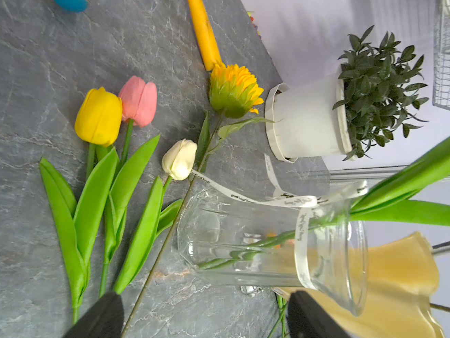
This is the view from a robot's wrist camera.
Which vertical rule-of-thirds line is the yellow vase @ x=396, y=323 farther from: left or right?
Left
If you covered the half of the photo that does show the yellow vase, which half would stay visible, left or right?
Left
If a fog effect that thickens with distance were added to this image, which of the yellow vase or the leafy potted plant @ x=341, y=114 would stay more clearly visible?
The yellow vase
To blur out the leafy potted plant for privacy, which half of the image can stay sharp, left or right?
Left
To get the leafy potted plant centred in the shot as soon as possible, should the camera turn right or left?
Right
